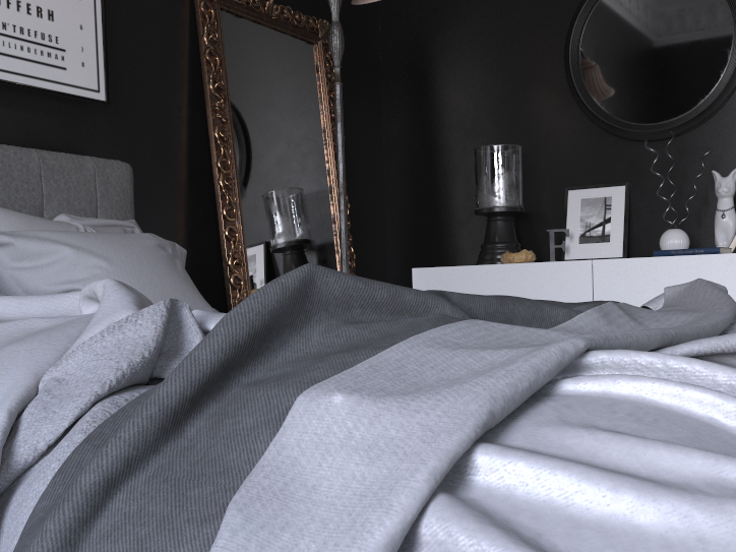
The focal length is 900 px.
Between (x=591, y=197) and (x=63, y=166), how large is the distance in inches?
103

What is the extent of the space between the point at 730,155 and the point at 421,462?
3.97 m

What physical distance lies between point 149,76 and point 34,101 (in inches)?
23.4

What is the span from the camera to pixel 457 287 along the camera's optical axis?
434 centimetres

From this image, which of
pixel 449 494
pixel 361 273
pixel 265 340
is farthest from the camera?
pixel 361 273

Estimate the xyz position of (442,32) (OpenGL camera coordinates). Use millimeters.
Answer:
(422, 1366, -5116)

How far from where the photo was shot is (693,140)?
172 inches

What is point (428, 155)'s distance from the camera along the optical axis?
5.17 metres

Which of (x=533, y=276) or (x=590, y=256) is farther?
(x=590, y=256)

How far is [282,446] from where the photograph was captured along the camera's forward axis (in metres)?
0.88

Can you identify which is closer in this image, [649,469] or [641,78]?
[649,469]

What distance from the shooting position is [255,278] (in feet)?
13.4

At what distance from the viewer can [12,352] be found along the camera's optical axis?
4.51 ft

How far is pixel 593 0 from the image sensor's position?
4.60m

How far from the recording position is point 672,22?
4404mm

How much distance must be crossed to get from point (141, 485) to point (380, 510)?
32 cm

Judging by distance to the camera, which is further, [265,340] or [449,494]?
[265,340]

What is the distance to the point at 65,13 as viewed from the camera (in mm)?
3375

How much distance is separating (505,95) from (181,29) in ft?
5.97

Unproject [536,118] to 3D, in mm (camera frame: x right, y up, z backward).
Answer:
(900, 840, -4818)

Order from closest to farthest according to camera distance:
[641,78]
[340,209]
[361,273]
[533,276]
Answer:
[340,209]
[533,276]
[641,78]
[361,273]

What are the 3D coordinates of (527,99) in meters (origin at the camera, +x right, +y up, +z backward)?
(0.85, 0.95, -4.85)

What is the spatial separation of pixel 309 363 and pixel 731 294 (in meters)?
3.03
